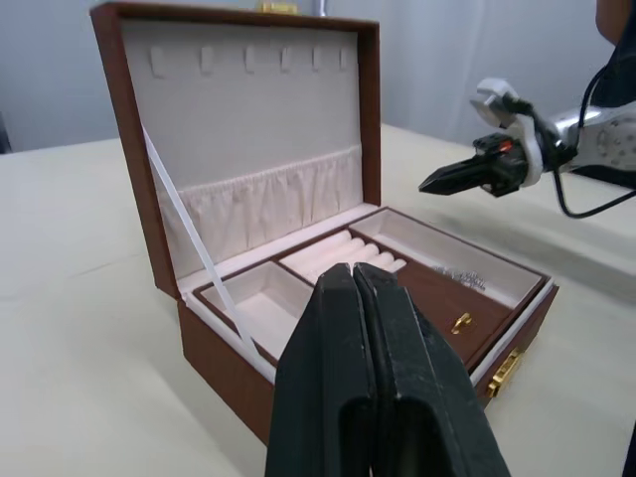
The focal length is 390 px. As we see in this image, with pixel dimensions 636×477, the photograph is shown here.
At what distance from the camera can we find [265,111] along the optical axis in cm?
28.2

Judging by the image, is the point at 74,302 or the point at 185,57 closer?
the point at 185,57

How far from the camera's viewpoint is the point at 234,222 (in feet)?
0.93

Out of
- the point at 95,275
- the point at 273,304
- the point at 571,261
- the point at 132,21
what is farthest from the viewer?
the point at 571,261

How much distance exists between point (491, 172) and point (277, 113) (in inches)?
8.99

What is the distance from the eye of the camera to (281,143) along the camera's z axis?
0.30 metres

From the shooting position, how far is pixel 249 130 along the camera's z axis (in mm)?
277

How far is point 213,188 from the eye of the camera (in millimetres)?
265

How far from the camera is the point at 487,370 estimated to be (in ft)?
0.72

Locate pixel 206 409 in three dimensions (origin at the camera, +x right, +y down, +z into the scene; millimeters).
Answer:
(-70, 108, 243)

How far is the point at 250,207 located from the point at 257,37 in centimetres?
11.6

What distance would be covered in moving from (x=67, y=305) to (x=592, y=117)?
0.50 meters

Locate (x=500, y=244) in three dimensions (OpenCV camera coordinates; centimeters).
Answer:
(20.8, 0.9, 44.6)

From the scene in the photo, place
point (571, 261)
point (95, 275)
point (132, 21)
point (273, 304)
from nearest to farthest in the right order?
point (132, 21) → point (273, 304) → point (95, 275) → point (571, 261)

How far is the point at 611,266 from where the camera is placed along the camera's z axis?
0.43 m

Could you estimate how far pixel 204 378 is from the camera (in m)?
0.26

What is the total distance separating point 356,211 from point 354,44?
0.14m

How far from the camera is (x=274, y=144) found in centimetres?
29.6

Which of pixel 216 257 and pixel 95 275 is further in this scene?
pixel 95 275

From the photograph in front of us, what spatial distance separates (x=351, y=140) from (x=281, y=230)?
10.6cm

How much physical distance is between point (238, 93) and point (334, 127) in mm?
98

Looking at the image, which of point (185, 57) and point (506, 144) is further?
point (506, 144)

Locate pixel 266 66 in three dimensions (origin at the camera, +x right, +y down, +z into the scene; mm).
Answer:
(-36, -119, 272)
